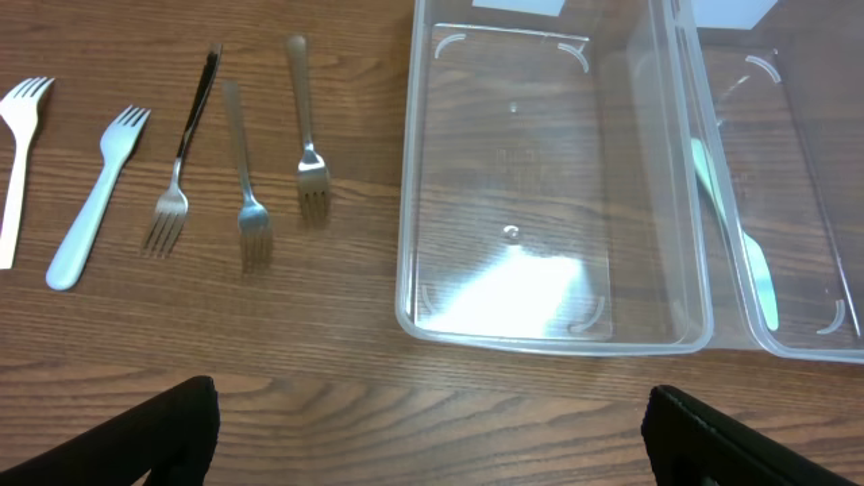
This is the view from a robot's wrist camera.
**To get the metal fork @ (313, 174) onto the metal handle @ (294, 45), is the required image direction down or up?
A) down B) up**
B

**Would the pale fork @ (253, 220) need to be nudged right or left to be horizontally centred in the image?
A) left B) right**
B

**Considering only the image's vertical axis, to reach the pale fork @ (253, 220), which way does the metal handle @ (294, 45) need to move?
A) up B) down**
B

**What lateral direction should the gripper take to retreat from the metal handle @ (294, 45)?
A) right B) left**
A

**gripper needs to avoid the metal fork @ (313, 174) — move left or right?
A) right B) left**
A

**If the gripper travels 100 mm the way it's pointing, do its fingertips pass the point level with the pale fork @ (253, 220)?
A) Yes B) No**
B

